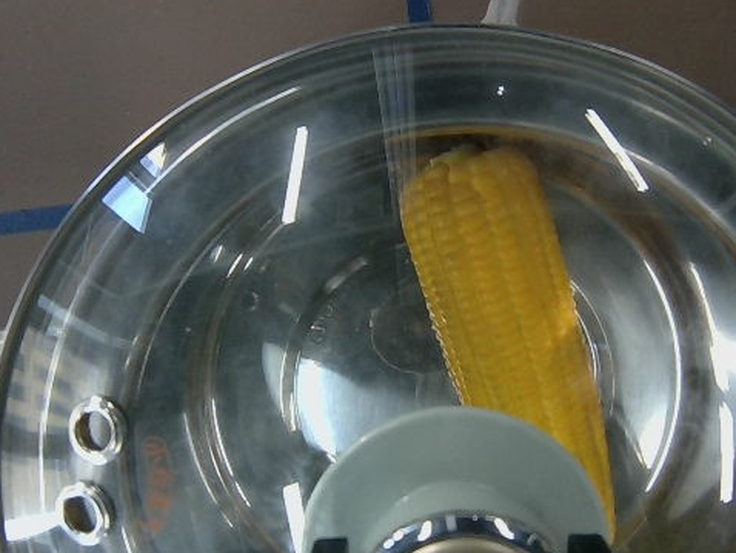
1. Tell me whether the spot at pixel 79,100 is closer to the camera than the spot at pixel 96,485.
No.
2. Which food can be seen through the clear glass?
An ear of corn can be seen through the glass.
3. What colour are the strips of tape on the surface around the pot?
Blue
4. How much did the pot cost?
The photo can't tell us what the pot cost.
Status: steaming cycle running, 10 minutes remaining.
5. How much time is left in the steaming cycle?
10 minutes
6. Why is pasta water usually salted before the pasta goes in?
Salting the water seasons the pasta as it cooks.
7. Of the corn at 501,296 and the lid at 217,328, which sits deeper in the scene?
Farther: the lid
